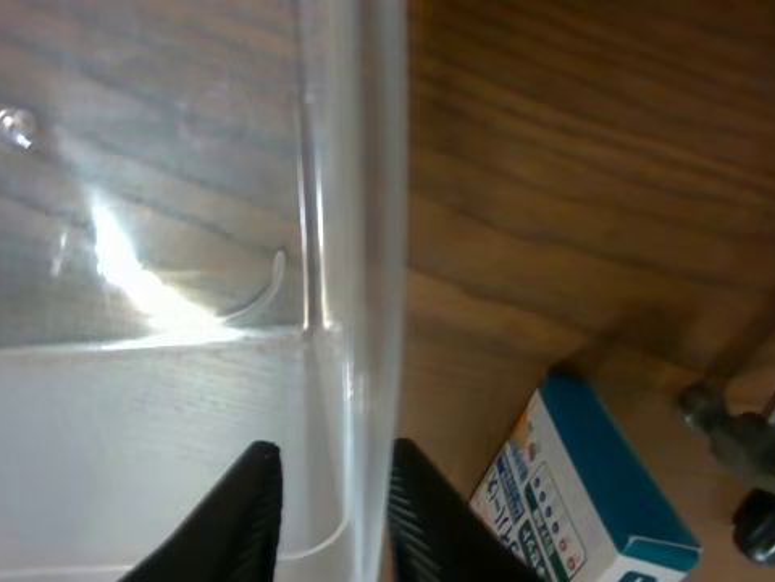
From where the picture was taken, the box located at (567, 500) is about 0.17 meters away.
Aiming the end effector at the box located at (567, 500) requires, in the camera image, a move down.
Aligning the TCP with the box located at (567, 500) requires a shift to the right.
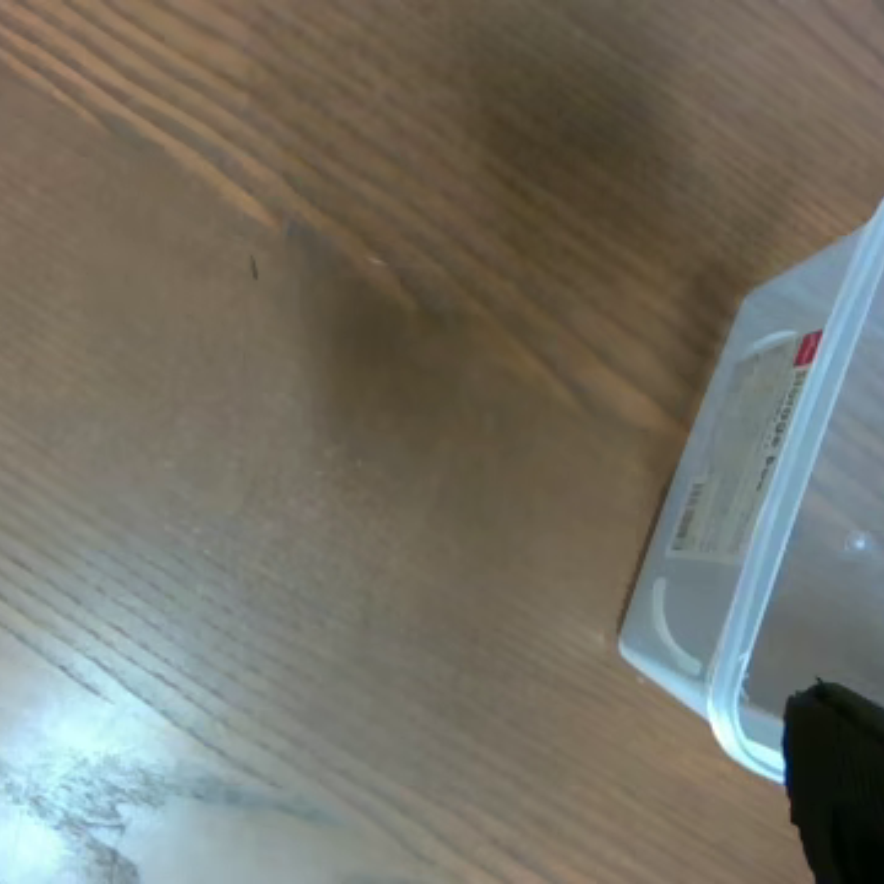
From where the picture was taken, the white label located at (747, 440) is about 0.26 meters away.
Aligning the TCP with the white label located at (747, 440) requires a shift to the right.
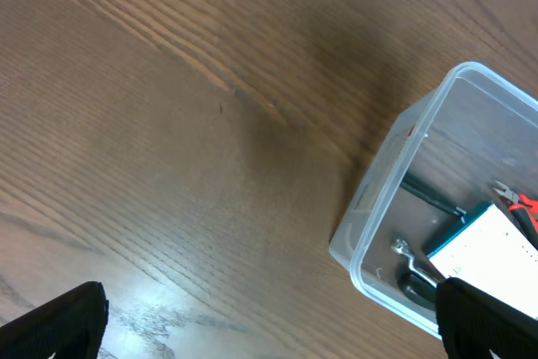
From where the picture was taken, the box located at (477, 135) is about 0.34 meters away.
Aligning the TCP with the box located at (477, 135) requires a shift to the right.
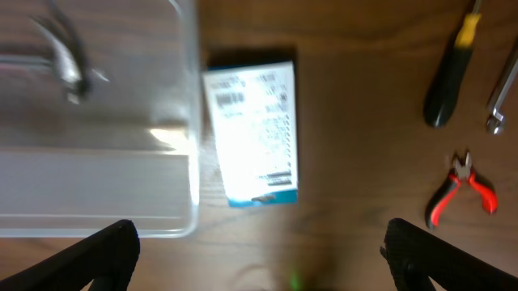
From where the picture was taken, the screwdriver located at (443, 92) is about 0.24 meters away.
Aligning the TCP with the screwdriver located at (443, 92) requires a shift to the right.
